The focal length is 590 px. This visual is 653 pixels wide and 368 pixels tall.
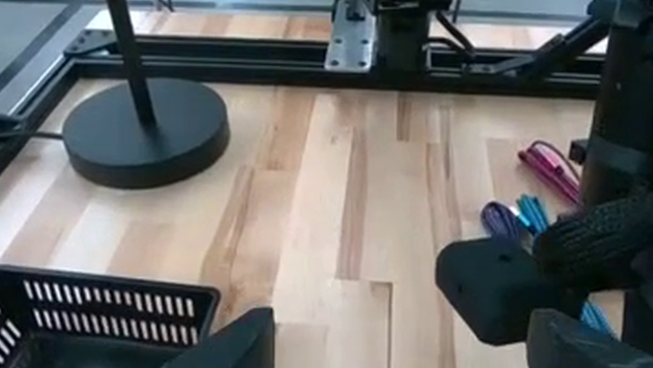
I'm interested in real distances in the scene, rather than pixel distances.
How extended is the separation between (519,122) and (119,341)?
0.43 metres

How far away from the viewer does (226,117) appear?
23.15 inches

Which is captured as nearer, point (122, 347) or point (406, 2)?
point (122, 347)

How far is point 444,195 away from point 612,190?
0.879 feet

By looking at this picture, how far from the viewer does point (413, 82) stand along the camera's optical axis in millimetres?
658

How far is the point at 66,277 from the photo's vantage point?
0.38 metres

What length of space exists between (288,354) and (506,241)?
0.577ft

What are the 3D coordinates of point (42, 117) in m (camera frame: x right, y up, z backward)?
(-0.293, 0.067, -0.626)

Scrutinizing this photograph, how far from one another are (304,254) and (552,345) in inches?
14.93

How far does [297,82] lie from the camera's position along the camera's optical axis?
0.67 m

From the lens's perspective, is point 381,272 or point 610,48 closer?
point 610,48

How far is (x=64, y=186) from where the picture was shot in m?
0.54

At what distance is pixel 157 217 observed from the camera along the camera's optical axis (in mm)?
506

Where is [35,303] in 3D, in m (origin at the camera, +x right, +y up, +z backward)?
(-0.195, -0.080, -0.395)

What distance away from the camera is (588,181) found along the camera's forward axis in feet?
0.87

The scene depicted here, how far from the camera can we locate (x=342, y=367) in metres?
0.38

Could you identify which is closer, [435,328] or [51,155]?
[435,328]

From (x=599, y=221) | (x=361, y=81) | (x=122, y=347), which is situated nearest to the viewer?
(x=599, y=221)

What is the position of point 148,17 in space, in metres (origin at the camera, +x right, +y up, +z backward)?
(-0.236, 0.219, -0.811)

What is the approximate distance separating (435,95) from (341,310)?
12.64 inches

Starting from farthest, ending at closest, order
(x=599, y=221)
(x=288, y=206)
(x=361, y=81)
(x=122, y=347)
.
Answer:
(x=361, y=81) > (x=288, y=206) > (x=122, y=347) > (x=599, y=221)

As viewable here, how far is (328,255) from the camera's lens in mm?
465
